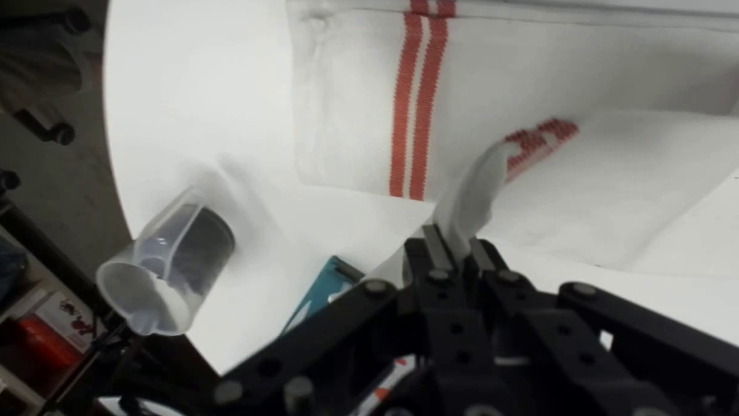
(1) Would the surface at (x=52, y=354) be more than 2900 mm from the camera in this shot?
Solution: No
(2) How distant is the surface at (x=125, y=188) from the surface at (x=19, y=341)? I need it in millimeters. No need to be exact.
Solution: 1694
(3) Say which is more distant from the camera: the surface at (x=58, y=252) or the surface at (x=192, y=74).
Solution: surface at (x=58, y=252)
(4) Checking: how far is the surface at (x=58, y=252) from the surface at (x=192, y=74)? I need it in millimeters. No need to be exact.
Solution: 1876
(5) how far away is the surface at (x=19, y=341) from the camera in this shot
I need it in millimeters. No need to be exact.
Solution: 1619
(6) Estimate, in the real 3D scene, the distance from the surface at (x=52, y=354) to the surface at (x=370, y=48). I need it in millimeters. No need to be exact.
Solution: 1895
